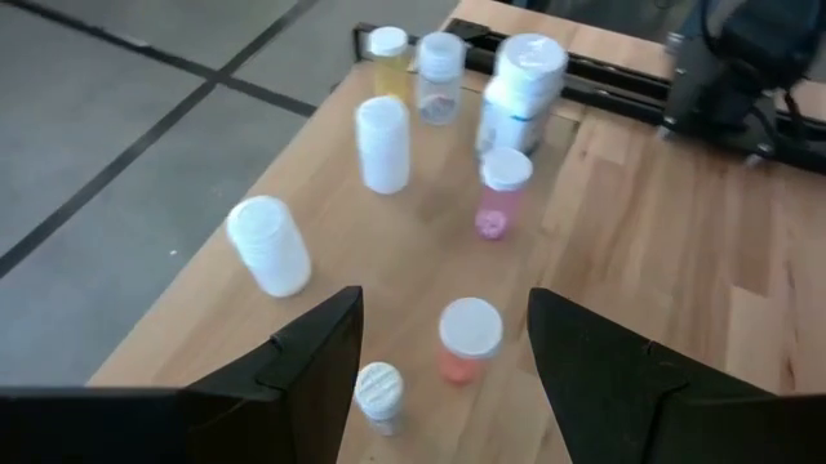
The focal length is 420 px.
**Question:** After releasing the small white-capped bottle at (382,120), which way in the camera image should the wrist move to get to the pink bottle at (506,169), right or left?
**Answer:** right

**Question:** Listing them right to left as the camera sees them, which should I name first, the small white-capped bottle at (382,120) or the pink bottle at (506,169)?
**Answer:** the pink bottle

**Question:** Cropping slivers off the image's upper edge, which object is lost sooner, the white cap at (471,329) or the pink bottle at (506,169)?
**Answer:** the pink bottle

